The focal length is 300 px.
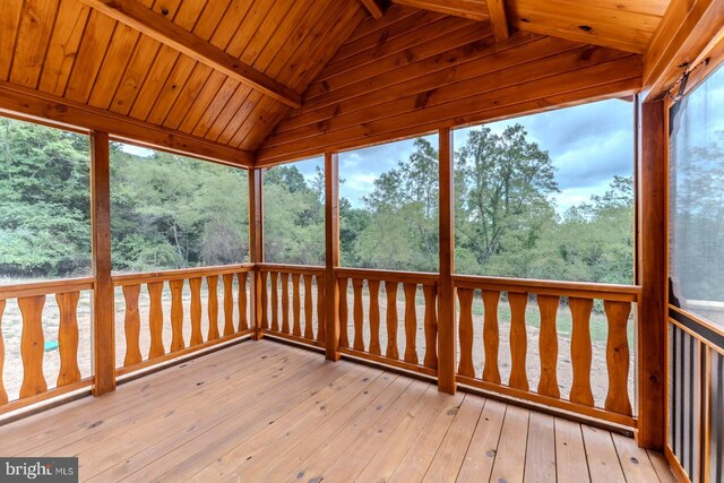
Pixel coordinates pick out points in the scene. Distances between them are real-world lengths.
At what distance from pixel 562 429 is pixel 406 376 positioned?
120 cm

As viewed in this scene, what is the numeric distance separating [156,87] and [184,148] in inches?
24.3

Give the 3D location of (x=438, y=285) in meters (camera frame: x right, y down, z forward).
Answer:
(0.64, 0.37, 2.55)

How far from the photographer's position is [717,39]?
1.14 m

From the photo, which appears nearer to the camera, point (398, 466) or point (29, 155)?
point (398, 466)

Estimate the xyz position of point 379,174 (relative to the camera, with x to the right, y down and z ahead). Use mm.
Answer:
(166, -631, 2877)

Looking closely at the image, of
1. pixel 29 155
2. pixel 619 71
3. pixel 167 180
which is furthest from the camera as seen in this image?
pixel 167 180

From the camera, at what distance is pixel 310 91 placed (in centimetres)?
322

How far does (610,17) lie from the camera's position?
5.17ft

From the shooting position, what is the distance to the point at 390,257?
287 cm

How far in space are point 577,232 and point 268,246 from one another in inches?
124

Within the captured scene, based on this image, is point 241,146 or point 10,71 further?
point 241,146

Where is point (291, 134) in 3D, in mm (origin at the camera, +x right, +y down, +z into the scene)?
(-780, -1186, 3355)

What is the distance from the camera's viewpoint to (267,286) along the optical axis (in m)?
3.81

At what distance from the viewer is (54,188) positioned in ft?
7.48

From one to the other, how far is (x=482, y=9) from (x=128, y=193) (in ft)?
10.4

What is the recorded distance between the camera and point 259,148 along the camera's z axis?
12.0ft

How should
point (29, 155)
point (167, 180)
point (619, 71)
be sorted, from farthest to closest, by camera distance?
1. point (167, 180)
2. point (29, 155)
3. point (619, 71)

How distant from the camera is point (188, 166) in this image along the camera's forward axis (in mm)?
3174

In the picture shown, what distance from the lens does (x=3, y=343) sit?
212cm

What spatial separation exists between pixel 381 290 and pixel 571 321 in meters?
1.52

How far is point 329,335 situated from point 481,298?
157cm

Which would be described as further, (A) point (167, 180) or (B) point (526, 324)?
(A) point (167, 180)
